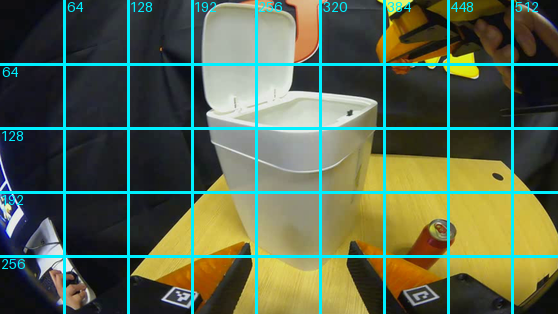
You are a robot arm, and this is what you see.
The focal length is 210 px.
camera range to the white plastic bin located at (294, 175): 8.0 inches
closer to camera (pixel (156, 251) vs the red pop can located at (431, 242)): The red pop can located at (431, 242)
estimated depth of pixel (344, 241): 14.0 inches
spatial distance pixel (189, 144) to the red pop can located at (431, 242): 31.4 inches
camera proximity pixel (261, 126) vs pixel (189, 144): Pixel (261, 126)
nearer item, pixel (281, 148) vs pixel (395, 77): Pixel (281, 148)
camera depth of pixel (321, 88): 21.6 inches
